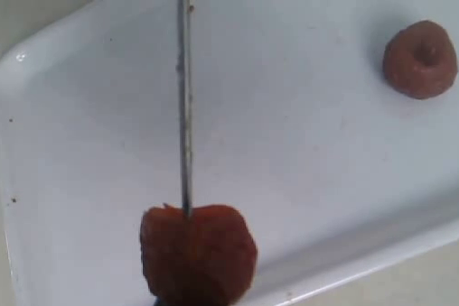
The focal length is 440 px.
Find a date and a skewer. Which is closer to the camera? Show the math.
Date: pixel (419, 59), depth ≈ 17.3 cm
Skewer: pixel (184, 108), depth ≈ 22.0 cm
Comparison: 17.3 < 22.0
Closer to the camera: date
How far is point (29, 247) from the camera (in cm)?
22.6
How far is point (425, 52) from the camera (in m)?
0.173
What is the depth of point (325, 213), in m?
0.184
